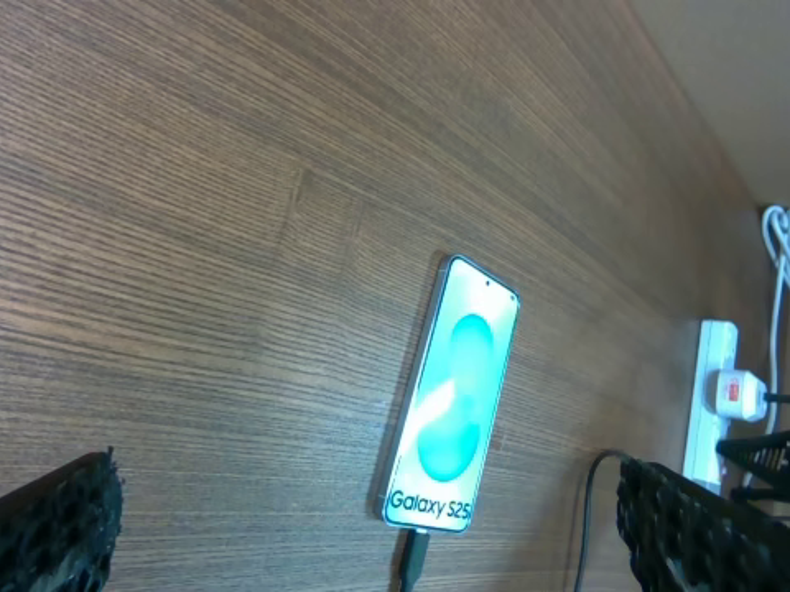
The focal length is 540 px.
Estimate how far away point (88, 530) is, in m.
0.09
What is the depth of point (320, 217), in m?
0.24
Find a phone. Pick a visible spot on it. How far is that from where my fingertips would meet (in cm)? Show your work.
Where the fingertips would meet: at (374, 485), depth ≈ 9.5 cm
Phone: at (471, 318), depth ≈ 30.4 cm
Forward = object depth - fingertip depth = 30.4 - 9.5 = 20.9 cm
Right of the fingertips ≈ 5.3 cm
Down from the fingertips ≈ -2.2 cm
Straight-line distance = √(forward² + right² + down²) = √(20.9² + 5.3² + (-2.2)²) = 21.7 cm
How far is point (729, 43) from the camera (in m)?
0.48
